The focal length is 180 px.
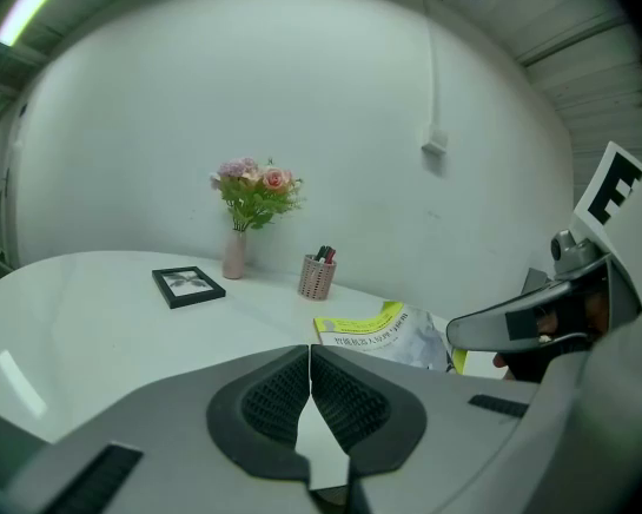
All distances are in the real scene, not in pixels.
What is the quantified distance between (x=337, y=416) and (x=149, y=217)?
30.72 inches

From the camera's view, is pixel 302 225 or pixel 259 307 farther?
pixel 302 225

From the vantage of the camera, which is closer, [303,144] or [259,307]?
[259,307]

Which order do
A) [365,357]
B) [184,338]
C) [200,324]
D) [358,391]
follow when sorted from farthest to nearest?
[200,324] → [184,338] → [365,357] → [358,391]

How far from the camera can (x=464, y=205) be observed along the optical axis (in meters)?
0.639

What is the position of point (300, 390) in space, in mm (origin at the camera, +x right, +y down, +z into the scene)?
(-10, 75, 85)

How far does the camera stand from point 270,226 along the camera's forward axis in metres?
0.554

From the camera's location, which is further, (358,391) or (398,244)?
(398,244)

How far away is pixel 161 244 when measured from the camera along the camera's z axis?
503 millimetres

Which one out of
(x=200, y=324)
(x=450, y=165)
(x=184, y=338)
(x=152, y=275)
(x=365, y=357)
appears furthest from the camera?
(x=450, y=165)

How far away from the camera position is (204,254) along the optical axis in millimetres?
534

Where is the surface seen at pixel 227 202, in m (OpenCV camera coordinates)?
(-0.240, -0.144, 0.420)

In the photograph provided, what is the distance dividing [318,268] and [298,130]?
1.470 feet

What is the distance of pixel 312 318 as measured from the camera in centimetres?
35.3

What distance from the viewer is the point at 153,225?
0.487 metres

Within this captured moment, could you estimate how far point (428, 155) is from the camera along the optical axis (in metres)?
0.580

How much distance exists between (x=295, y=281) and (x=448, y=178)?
0.711 metres

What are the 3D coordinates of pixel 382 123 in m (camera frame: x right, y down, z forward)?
(0.221, -0.473, 0.537)

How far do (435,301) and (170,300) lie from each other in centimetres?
88.6

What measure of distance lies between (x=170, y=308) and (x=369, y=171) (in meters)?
0.651

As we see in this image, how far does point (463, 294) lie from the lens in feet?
2.350

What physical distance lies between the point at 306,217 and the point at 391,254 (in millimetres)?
328

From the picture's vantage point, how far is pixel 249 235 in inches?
21.65
